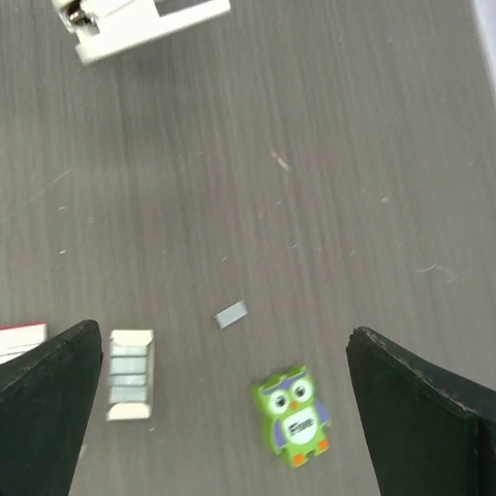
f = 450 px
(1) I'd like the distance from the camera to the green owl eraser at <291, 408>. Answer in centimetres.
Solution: 35.9
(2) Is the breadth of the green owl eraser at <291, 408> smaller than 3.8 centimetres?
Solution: nope
